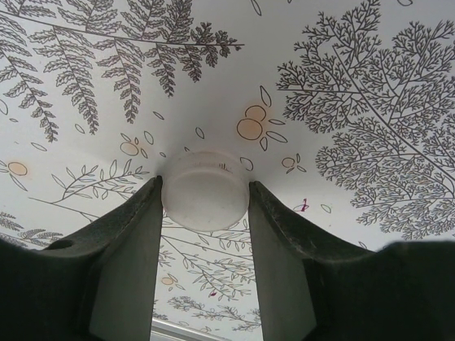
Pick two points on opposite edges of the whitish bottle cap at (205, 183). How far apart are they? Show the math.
True span ≈ 3.8 cm
Endpoints: (205, 150), (205, 231)
Apparent span = 231 − 150 = 81 px
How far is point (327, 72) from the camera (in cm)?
11.7
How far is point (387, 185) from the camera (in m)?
0.15
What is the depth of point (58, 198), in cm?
15.9
